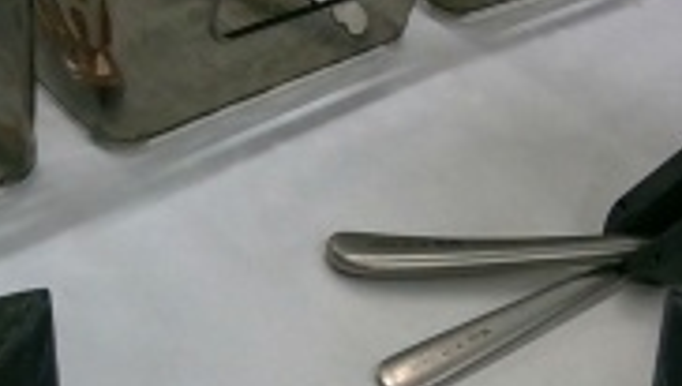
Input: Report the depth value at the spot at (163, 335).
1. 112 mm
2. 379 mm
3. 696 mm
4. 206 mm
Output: 4
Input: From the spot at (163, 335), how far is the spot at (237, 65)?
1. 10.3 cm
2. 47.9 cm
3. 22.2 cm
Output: 1
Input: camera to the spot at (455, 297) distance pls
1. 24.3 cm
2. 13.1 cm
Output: 1
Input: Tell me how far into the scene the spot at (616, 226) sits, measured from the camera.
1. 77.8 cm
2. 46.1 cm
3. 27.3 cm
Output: 3
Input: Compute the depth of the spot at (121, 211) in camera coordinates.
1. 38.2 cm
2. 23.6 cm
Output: 2
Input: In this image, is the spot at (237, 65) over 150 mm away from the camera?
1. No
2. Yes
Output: 2
